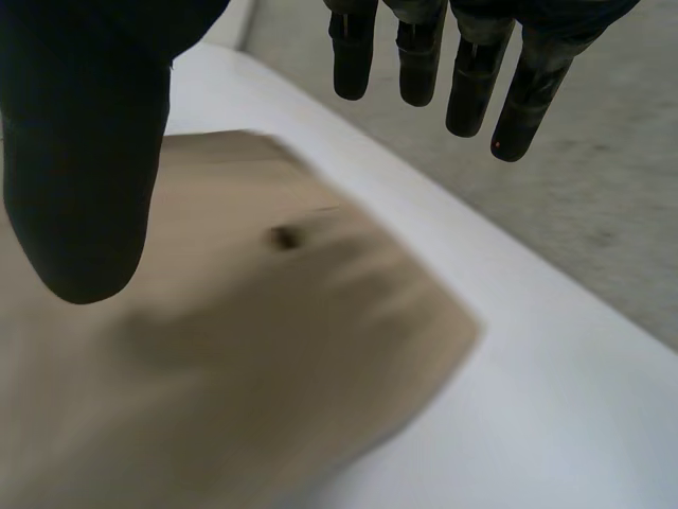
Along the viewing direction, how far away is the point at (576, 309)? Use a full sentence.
The estimated depth of the point at (576, 309) from the camera is 0.505 m.
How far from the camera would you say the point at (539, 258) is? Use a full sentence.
The z-distance from the camera to the point at (539, 258) is 0.620 m.
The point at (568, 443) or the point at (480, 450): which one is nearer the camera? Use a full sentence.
The nearer to the camera, of the point at (568, 443) and the point at (480, 450), is the point at (480, 450).
